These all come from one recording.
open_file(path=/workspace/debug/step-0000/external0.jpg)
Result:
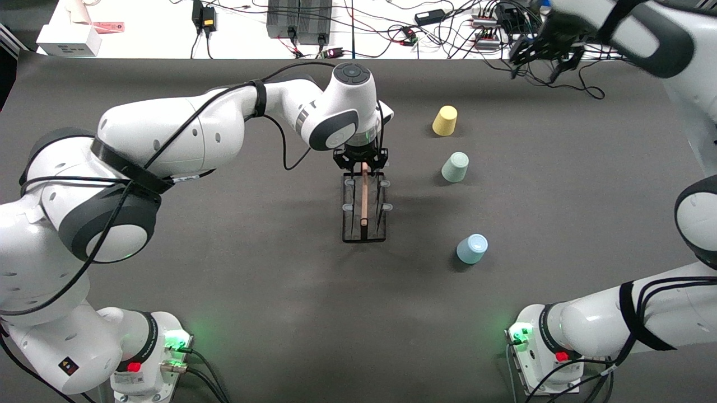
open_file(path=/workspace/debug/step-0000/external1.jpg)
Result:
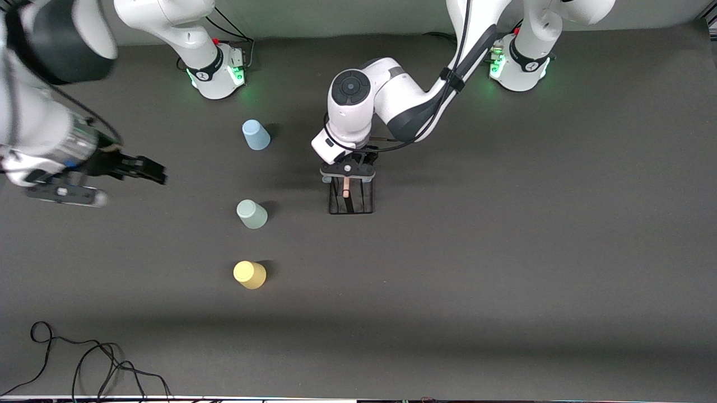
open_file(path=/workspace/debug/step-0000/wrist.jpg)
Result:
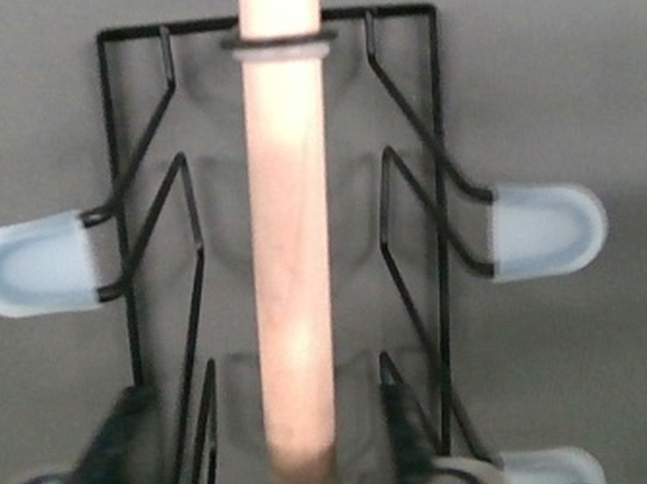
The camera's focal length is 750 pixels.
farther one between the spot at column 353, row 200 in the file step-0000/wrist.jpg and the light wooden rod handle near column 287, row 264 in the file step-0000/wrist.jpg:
the spot at column 353, row 200 in the file step-0000/wrist.jpg
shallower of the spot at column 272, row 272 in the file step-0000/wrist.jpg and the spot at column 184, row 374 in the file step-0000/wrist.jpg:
the spot at column 272, row 272 in the file step-0000/wrist.jpg
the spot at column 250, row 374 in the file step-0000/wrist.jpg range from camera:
0.329 m
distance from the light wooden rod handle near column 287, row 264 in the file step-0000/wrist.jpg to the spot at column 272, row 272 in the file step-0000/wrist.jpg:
0.004 m
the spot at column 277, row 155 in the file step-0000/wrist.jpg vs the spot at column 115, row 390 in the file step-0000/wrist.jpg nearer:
the spot at column 277, row 155 in the file step-0000/wrist.jpg
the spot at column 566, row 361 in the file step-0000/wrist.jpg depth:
0.340 m
